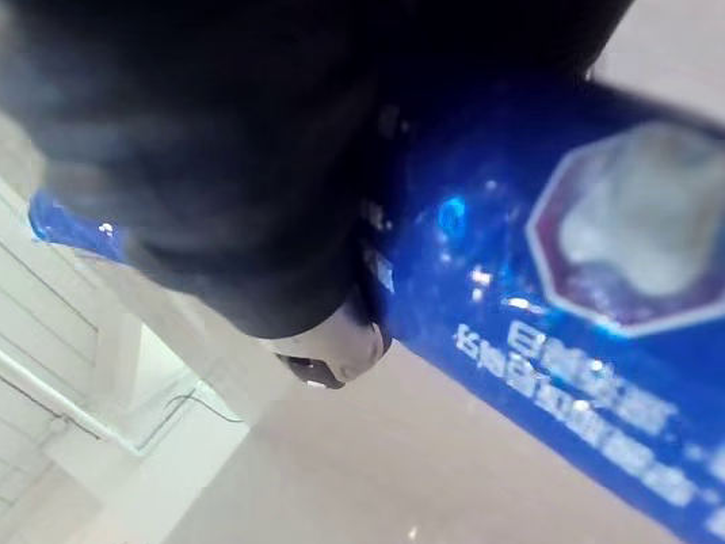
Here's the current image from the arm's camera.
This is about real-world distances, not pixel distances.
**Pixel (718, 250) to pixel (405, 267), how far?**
Going straight from pixel (718, 250) to pixel (405, 267) covers 4.6 centimeters.

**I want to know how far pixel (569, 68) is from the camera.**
Pixel (569, 68) is at a depth of 7.6 centimeters.

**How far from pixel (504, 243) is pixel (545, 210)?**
From pixel (545, 210) to pixel (504, 243) it is 0.7 centimeters.

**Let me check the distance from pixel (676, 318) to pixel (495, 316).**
The estimated distance from pixel (495, 316) to pixel (676, 318) is 2.4 centimeters.

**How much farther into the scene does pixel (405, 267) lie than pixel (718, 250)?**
The additional distance from the camera to pixel (405, 267), beyond pixel (718, 250), is 2.9 centimeters.

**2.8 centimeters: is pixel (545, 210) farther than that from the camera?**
yes

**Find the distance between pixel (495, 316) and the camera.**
The estimated depth of pixel (495, 316) from the camera is 6.5 centimeters.

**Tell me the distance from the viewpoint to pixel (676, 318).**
Looking through the camera, pixel (676, 318) is about 4.9 centimeters away.

